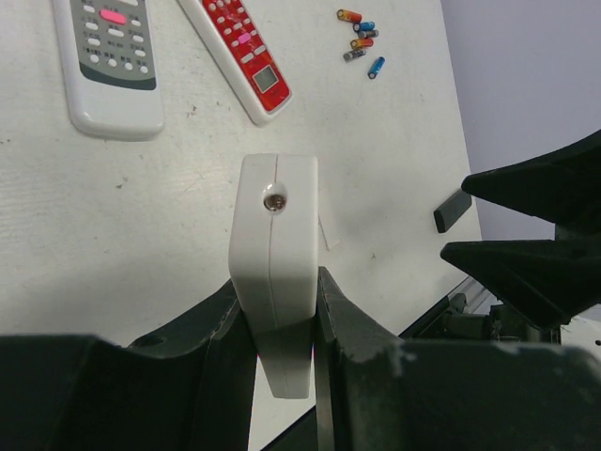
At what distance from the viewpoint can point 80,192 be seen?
210 mm

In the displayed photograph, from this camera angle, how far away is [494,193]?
29.3cm

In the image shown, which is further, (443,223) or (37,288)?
(443,223)

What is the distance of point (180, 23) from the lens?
0.272m

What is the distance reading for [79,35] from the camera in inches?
7.99

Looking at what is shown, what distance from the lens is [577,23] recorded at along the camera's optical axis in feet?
2.034

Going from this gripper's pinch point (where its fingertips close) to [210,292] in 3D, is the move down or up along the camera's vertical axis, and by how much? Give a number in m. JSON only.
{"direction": "down", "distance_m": 0.028}

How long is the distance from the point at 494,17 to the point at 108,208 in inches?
30.88

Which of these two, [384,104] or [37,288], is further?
[384,104]

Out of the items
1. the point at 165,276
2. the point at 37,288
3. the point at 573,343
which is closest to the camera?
the point at 37,288

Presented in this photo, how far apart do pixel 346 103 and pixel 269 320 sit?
37.4 cm

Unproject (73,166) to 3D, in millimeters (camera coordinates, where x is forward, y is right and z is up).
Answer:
(209, -129, 36)

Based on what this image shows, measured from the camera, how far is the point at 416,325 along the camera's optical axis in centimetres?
49.9

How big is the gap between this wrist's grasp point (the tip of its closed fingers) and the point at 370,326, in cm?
6.8

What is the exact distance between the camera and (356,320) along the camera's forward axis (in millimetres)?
89

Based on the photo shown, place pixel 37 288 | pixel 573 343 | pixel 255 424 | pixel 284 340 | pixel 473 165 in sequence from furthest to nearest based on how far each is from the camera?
pixel 473 165, pixel 573 343, pixel 255 424, pixel 37 288, pixel 284 340

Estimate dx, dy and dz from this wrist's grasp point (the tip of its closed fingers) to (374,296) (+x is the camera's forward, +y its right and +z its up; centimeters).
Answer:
(27.9, 9.3, -6.0)

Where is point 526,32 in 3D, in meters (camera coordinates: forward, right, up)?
(0.666, 0.416, 0.360)

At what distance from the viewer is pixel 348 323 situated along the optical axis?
87mm

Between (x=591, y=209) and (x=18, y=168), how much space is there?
1.166 feet

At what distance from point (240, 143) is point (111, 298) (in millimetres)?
155

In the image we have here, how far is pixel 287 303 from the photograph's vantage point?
3.53 inches

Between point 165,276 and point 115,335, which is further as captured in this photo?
point 165,276

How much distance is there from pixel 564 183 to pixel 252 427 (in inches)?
11.56

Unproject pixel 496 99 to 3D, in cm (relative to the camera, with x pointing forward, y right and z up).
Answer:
(71.6, 38.7, 25.5)

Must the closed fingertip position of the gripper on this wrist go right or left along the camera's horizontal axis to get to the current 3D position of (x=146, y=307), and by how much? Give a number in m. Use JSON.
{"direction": "left", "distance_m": 0.091}
